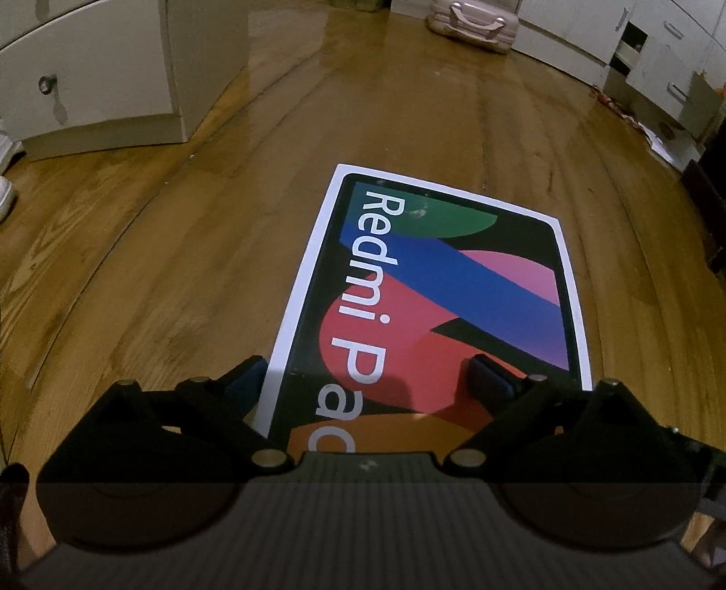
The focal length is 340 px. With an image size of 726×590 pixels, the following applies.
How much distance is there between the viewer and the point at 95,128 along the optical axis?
0.956 ft

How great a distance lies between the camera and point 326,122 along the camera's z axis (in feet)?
1.322

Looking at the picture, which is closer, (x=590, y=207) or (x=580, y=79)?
(x=590, y=207)

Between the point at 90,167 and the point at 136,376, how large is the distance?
307 mm

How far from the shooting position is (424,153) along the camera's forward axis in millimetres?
393

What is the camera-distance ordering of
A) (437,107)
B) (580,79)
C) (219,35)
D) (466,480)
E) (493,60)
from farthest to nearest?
(580,79) → (493,60) → (437,107) → (219,35) → (466,480)

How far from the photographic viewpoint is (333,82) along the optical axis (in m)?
0.483

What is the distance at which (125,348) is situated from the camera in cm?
20.5

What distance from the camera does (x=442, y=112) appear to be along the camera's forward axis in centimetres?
47.2

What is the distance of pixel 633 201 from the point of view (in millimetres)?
456

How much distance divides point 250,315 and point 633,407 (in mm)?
235

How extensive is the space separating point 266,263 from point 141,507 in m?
0.240

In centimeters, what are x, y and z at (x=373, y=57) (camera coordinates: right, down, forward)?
(1.1, -45.8, 58.7)

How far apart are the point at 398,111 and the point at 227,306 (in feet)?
1.216

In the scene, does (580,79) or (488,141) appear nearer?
(488,141)

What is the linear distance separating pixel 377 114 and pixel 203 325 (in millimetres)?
362

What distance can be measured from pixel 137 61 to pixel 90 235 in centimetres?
18.6

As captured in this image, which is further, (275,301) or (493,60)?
(493,60)

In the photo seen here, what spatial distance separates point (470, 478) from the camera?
55 millimetres

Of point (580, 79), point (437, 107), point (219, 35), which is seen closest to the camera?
point (219, 35)

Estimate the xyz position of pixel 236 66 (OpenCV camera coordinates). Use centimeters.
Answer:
(-22.3, -36.5, 46.2)

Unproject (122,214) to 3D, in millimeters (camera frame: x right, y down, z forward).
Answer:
(-249, -68, 274)

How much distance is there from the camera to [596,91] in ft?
2.889
